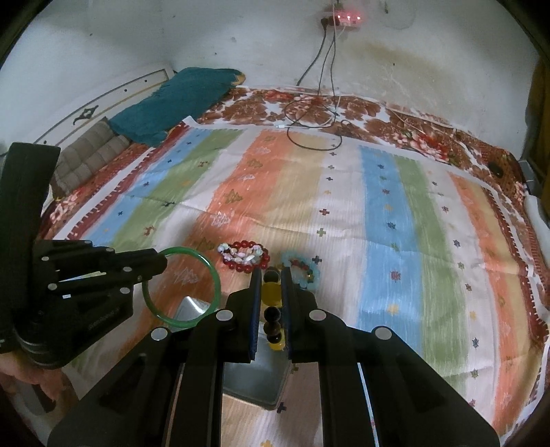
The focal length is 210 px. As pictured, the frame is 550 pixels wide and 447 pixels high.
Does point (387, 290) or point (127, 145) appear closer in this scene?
point (387, 290)

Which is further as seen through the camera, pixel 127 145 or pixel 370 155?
pixel 127 145

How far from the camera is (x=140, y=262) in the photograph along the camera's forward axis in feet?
0.460

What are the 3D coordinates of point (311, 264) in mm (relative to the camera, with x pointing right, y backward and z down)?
(60, -327, 62)

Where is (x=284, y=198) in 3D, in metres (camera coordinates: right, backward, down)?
(0.022, -0.430, -0.055)

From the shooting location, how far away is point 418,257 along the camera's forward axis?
32.0 centimetres

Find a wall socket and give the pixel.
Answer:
[344,16]

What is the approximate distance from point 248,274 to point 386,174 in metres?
0.433

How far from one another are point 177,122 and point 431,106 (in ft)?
3.584

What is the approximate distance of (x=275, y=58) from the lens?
761 millimetres

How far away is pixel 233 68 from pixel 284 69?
26.5cm

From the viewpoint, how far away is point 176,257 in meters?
0.328

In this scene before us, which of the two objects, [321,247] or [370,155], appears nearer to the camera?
[321,247]

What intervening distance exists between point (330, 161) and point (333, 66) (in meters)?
0.574

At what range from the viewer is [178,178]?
19.21 inches

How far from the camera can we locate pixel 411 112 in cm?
69.5

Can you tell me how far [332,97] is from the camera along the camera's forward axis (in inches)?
30.82

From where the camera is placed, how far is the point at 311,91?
0.814 meters
